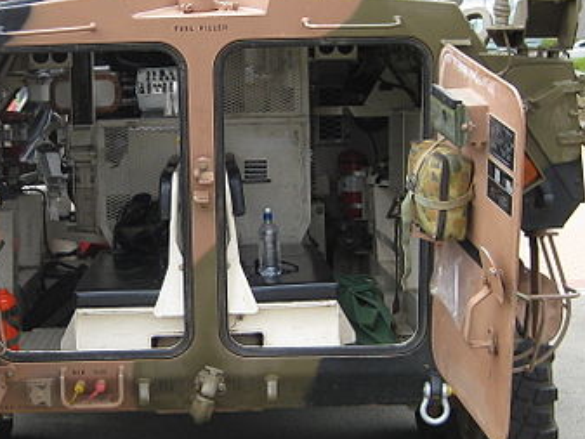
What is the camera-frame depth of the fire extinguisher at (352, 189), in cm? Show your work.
Edges: (352, 149), (352, 220)
True span across the line of sight: about 34.5 cm
Apparent span = 220 - 149 = 71 px
Focal length: about 1400 px
Distance = focal length * true span / apparent span = 1400 * 34.5 / 71 = 680.3 cm
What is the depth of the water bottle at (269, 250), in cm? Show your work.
Edges: (265, 207), (272, 282)
True span across the line of sight: about 30.5 cm
Apparent span = sqrt((272 - 265)^2 + (282 - 207)^2) = 75 px
Distance = focal length * true span / apparent span = 1400 * 30.5 / 75 = 569.3 cm
